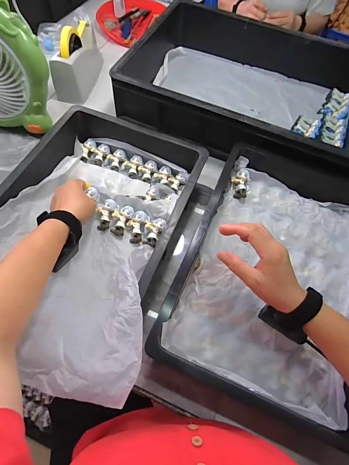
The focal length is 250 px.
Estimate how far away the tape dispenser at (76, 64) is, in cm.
68.3
